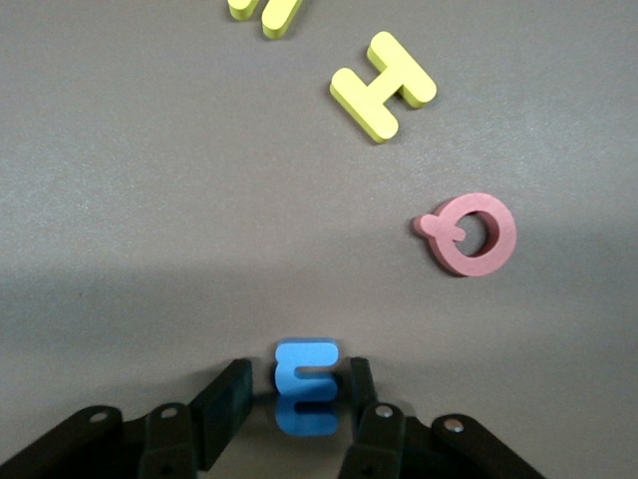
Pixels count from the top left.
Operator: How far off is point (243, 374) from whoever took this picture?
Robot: Somewhere near 14.6 cm.
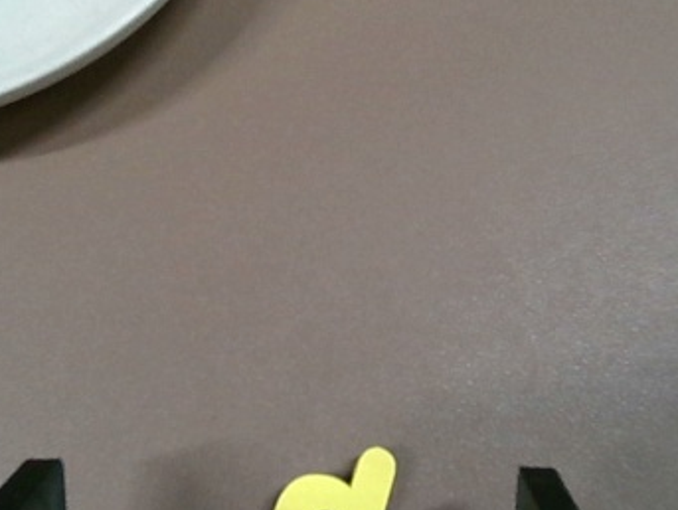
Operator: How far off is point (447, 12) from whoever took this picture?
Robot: Somewhere near 21.8 cm.
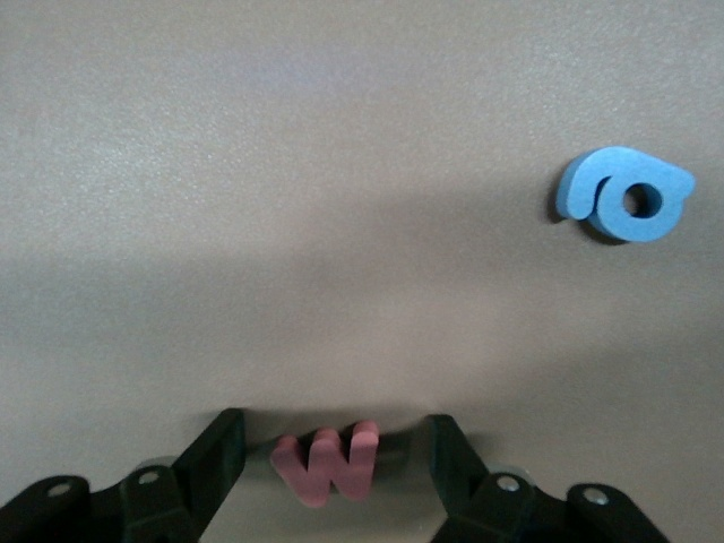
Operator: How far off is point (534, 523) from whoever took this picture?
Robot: Somewhere near 10.2 cm.
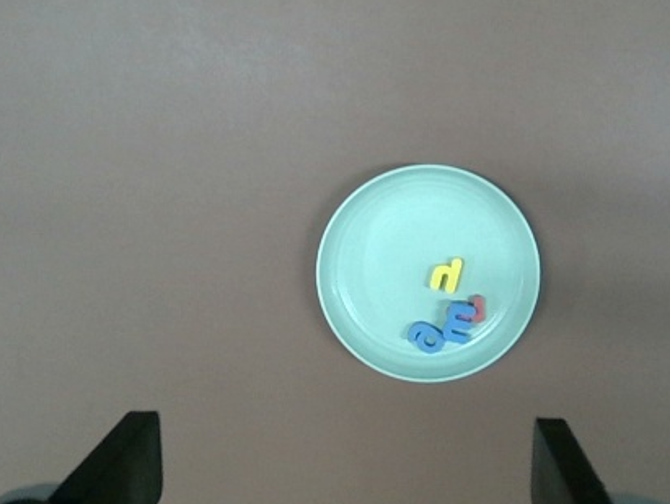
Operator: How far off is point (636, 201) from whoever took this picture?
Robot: Somewhere near 55.6 cm.
